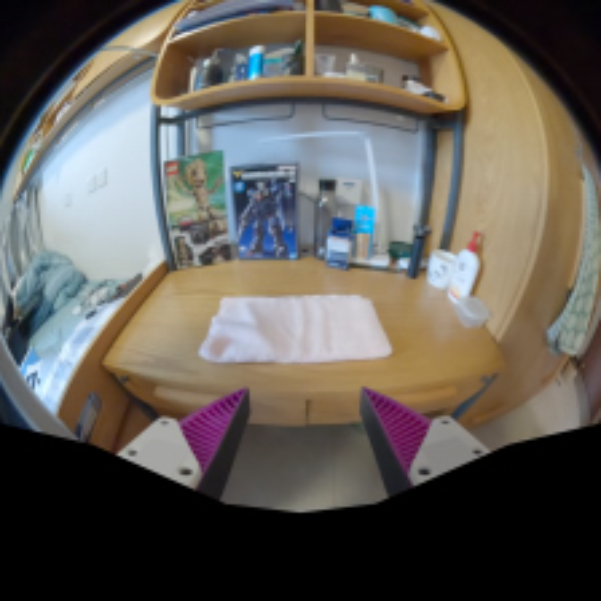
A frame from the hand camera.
- how far between the white towel at (x=299, y=328) and the wooden desk at (x=162, y=355)
- That's roughly 288 mm.
- Give the true size of the white towel at (x=299, y=328) along its longest axis.
- close to 352 mm
- The wooden desk at (x=162, y=355) — depth?
- The camera is 405 mm from the wooden desk at (x=162, y=355).
